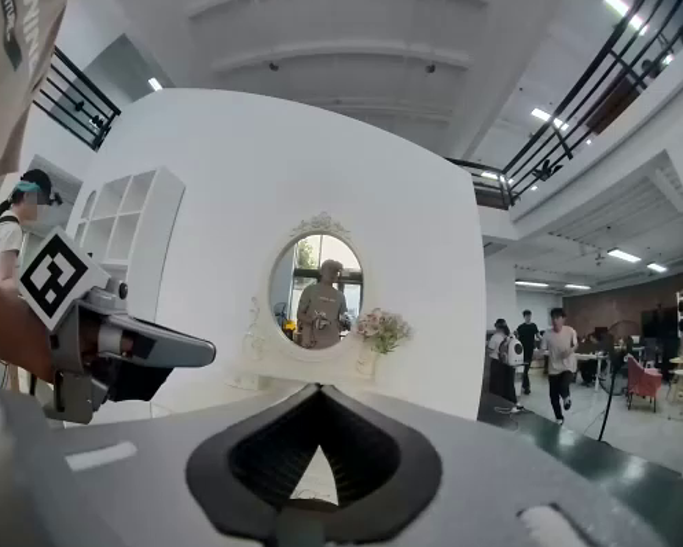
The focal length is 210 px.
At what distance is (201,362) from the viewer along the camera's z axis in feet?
0.526

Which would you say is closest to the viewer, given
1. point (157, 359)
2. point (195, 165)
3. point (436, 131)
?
point (157, 359)

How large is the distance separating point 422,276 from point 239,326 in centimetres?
92.9

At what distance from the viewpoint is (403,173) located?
3.715 ft

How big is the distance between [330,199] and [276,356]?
2.734 ft

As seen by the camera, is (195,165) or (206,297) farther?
(195,165)

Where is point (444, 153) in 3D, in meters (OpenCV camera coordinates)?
(2.232, -2.572, 3.977)

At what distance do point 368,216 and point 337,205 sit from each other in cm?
17.3

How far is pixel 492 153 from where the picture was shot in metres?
3.803

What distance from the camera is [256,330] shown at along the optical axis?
91.4 cm

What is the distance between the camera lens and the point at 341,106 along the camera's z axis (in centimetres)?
370.2

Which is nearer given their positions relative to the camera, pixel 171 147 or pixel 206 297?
pixel 206 297

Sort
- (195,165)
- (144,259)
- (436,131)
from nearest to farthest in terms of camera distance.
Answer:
1. (144,259)
2. (195,165)
3. (436,131)

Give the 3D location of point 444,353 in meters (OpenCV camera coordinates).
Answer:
(0.502, 0.379, 0.918)

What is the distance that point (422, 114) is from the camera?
375.8cm

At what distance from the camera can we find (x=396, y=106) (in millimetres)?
3690

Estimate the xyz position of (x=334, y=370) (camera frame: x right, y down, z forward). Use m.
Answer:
(-0.026, 0.434, 0.875)

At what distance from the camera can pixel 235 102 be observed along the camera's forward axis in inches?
52.05

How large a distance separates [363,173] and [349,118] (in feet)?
1.658

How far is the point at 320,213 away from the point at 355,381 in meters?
0.811

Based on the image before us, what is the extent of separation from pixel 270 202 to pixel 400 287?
819mm

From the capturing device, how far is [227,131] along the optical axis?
1.240m
